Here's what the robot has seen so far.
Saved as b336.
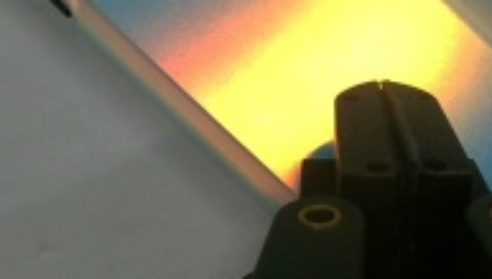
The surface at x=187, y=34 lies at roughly 12.0cm from the camera.
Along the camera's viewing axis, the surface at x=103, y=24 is 11.8cm out.
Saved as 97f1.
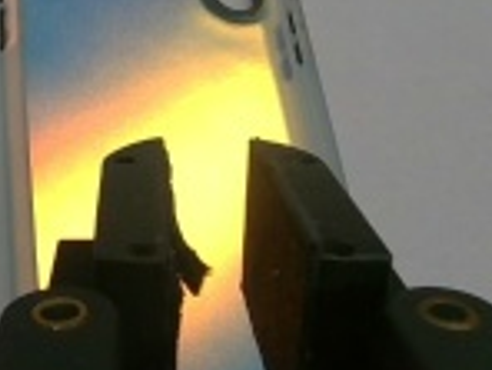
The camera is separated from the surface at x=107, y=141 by 15.8cm.
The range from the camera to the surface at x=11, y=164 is 14.6cm.
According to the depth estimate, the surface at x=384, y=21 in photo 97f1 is 21.7cm from the camera.
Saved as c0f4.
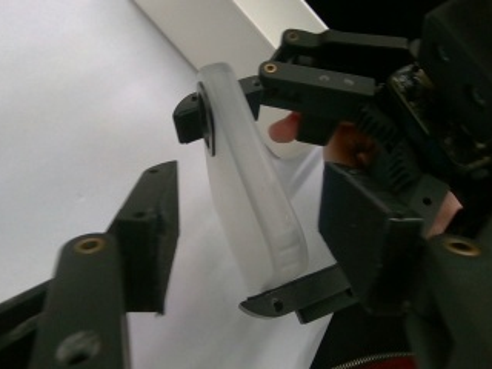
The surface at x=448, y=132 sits 13.4cm from the camera.
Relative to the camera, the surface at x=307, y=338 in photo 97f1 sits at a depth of 8.1cm.
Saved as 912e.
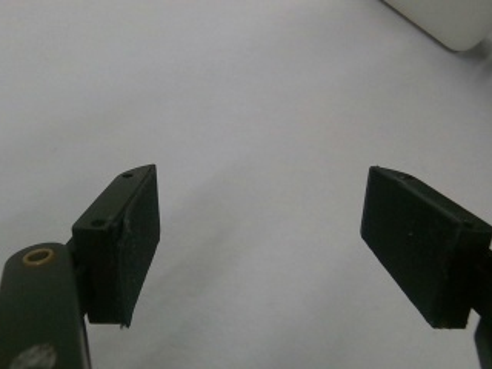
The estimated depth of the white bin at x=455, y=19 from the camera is 31.0cm.
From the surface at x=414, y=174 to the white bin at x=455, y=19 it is 17.9cm.
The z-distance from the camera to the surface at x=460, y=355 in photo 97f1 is 7.2cm.
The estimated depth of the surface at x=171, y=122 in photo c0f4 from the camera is 31.9cm.
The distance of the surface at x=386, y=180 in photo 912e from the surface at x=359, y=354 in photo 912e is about 10.1cm.
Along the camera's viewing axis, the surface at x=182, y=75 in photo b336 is 11.6cm out.
